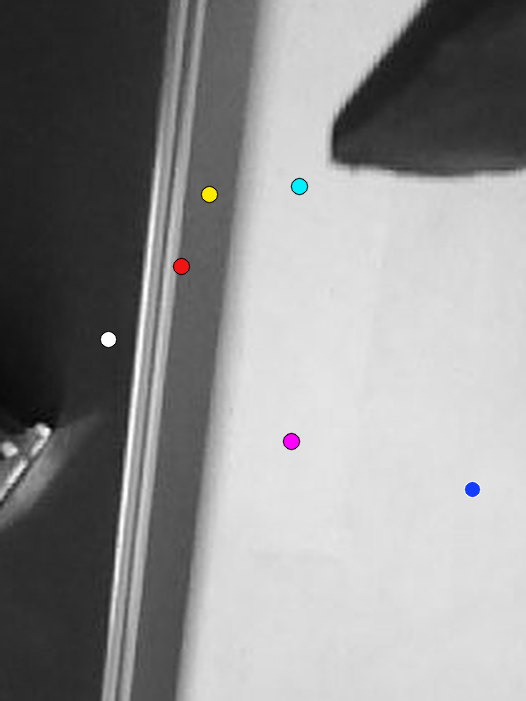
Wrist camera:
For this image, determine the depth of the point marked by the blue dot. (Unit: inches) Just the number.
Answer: 11.5
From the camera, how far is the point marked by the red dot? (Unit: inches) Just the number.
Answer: 9.6
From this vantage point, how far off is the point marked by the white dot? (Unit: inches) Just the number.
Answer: 9.2
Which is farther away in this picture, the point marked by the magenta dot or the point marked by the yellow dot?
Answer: point marked by the magenta dot
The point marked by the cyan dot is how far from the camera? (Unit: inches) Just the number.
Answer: 11.5
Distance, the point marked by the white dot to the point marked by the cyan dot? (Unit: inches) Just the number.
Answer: 3.0
